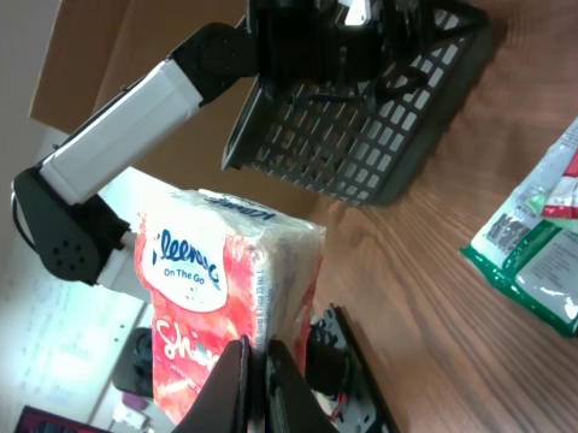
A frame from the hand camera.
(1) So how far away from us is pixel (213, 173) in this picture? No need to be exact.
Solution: Approx. 97 cm
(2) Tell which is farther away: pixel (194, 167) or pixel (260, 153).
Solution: Pixel (194, 167)
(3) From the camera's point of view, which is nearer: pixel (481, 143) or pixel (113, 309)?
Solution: Pixel (481, 143)
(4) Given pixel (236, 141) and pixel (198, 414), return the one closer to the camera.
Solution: Pixel (198, 414)
